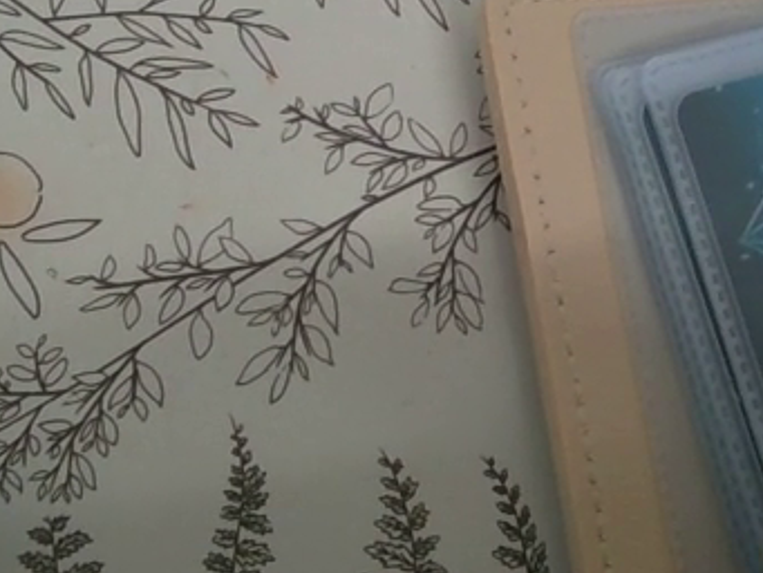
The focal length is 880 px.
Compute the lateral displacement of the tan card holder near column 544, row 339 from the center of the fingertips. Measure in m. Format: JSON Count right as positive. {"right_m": 0.024}
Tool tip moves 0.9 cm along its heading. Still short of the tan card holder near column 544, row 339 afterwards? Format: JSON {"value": true}
